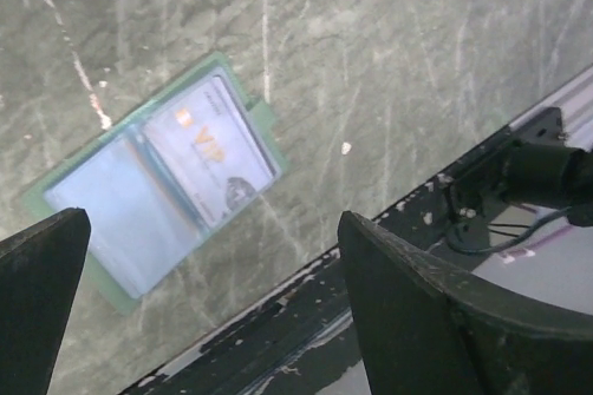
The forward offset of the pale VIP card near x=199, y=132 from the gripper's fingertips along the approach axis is 0.129 m.
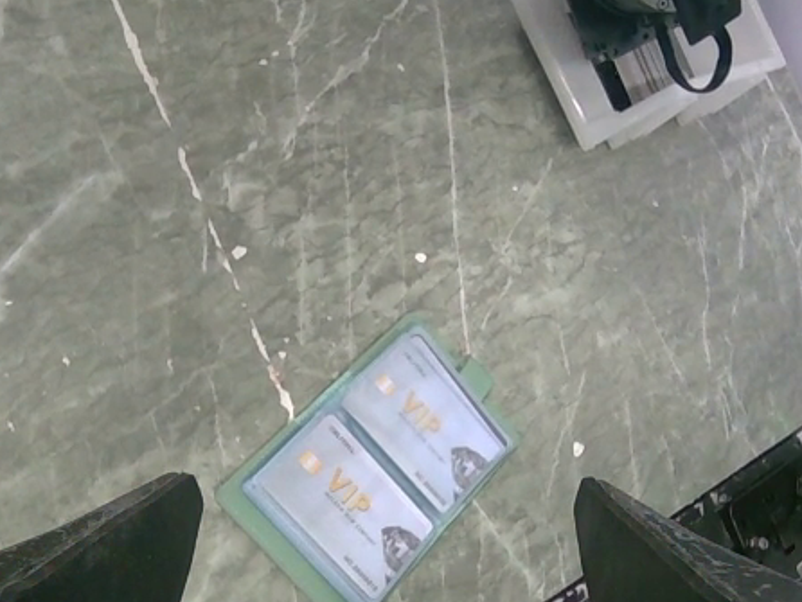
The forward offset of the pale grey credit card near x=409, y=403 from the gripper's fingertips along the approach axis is 0.173 m.
